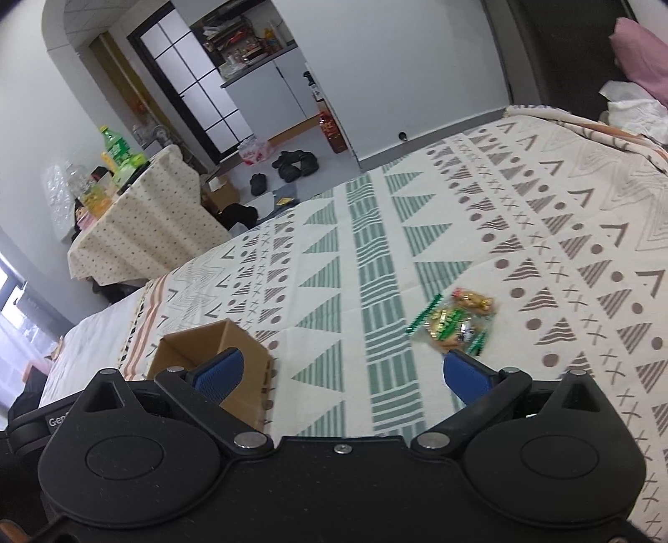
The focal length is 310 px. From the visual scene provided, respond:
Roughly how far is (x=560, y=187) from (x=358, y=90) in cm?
124.9

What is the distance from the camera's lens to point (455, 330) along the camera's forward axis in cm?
29.6

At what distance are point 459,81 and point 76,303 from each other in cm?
237.3

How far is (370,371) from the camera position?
332 millimetres

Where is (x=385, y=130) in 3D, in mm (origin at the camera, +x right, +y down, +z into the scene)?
(220, -736, 1462)

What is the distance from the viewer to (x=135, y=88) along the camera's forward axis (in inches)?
87.68

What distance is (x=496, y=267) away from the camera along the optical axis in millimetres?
342

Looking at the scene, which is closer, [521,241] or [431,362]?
[431,362]

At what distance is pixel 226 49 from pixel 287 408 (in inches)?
122.07

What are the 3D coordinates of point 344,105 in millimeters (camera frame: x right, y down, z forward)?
(9, -832, 1375)

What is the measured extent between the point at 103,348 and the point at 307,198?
124.9 centimetres

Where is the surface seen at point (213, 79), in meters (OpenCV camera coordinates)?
(-1.272, -1.924, 2.450)

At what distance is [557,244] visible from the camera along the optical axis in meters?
0.313

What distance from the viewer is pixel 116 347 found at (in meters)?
0.663

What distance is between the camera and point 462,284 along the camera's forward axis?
13.78 inches

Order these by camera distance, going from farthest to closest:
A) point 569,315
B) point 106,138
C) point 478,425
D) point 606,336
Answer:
1. point 106,138
2. point 569,315
3. point 606,336
4. point 478,425

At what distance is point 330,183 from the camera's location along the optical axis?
164.8cm

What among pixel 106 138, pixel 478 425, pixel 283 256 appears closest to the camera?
pixel 478 425

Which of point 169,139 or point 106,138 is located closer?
point 106,138

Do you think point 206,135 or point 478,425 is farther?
point 206,135

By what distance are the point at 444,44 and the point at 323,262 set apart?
4.377 ft

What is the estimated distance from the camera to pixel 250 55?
2.128 m

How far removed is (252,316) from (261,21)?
9.688 feet
